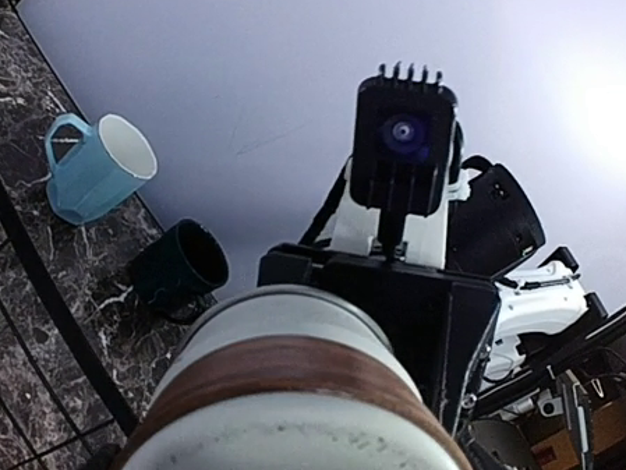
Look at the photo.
> depth check: the point at (x=53, y=212) vs the point at (x=598, y=63), which is farther
Tell me briefly.
The more distant is the point at (x=598, y=63).
> Please compare the point at (x=372, y=110) and the point at (x=265, y=445) and say which is nearer to the camera. Tell me briefly.
The point at (x=265, y=445), it seems.
> I need to know which of the point at (x=438, y=458) and the point at (x=2, y=106) is farther from the camera. Tell me briefly.
The point at (x=2, y=106) is the farther one.
> Looking at this photo, what's the depth of the point at (x=205, y=458)? Roughly is fine. Tell me briefly.
Roughly 0.07 m.
